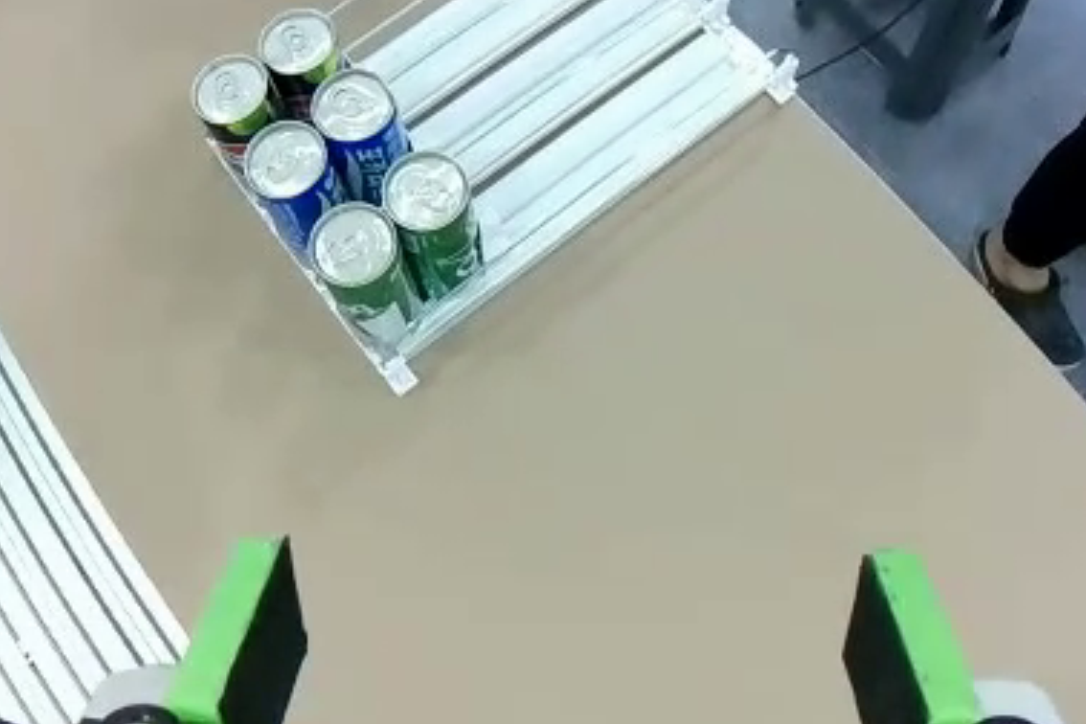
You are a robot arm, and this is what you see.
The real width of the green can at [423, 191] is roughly 4.5 cm.
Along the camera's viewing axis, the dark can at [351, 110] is 61.6 cm out.
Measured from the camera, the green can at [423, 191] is 59.7 cm away.
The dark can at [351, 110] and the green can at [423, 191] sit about 7.2 cm from each other.
